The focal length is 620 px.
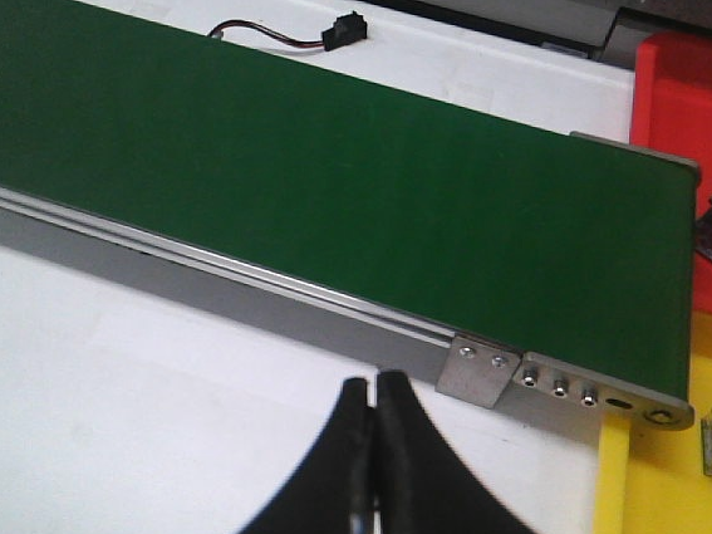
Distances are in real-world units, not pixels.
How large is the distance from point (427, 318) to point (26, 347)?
0.752 ft

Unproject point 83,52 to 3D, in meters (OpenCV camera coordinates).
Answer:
(-0.169, -0.133, 0.388)

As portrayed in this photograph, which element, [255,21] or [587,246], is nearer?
[587,246]

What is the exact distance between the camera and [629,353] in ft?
0.957

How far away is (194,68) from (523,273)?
23.4 cm

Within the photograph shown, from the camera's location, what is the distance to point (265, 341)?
1.199 feet

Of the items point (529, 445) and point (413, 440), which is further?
point (529, 445)

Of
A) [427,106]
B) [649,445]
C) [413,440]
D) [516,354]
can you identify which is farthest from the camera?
[427,106]

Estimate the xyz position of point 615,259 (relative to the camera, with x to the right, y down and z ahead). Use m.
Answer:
(0.135, -0.004, 0.321)

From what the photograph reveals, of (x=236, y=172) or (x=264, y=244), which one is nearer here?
(x=264, y=244)

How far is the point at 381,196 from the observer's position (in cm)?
33.7

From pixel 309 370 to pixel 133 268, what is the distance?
0.130m

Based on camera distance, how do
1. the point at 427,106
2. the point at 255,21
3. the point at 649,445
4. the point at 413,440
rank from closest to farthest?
the point at 413,440 → the point at 649,445 → the point at 427,106 → the point at 255,21

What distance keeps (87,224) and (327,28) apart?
286 mm

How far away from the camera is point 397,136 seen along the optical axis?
0.361 metres

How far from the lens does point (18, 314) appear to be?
370 mm

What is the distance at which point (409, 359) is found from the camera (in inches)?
14.29

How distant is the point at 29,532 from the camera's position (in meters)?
0.306

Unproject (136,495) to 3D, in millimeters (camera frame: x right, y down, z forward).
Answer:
(-110, 114, 317)

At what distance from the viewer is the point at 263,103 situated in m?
0.370

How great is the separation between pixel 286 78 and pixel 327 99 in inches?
1.20

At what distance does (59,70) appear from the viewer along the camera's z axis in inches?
14.91

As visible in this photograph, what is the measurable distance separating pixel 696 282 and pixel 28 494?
401 mm
